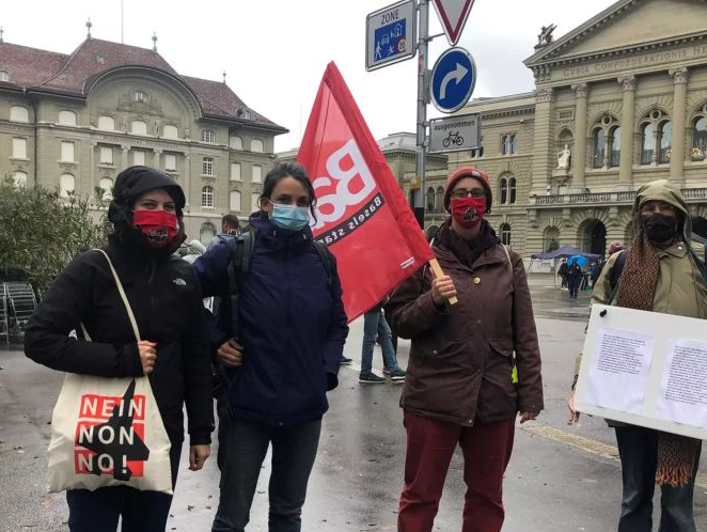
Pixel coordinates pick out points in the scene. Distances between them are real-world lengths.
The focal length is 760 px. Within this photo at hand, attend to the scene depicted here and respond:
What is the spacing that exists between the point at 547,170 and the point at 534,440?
195 feet

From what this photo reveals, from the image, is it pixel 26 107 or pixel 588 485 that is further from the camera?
pixel 26 107

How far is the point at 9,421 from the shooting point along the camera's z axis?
7.82 metres

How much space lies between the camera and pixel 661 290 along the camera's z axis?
375 cm

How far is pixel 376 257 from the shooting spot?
4.06 m

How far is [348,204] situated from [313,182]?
242mm

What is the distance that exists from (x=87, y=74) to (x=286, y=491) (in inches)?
2940

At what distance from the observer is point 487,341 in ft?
12.4

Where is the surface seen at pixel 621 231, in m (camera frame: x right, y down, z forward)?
(20.19, -2.62, 57.06)

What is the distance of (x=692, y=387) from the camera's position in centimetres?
360

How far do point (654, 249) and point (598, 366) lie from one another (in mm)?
652

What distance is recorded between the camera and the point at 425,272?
3999 millimetres

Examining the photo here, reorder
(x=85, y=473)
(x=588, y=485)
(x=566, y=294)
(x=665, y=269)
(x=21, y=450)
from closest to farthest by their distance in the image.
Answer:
(x=85, y=473)
(x=665, y=269)
(x=588, y=485)
(x=21, y=450)
(x=566, y=294)

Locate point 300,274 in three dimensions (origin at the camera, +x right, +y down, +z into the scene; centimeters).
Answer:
(-24, 4, 344)

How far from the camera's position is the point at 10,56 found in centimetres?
6943

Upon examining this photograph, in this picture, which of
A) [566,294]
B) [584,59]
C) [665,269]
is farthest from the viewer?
[584,59]

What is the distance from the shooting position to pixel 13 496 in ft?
17.8

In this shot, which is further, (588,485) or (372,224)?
(588,485)

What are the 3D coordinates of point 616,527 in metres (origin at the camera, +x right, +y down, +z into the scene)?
(1.70, 1.69, 4.80)

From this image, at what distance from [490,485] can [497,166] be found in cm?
7066

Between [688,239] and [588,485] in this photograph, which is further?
[588,485]

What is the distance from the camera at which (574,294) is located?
3396cm

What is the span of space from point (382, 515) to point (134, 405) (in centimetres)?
267
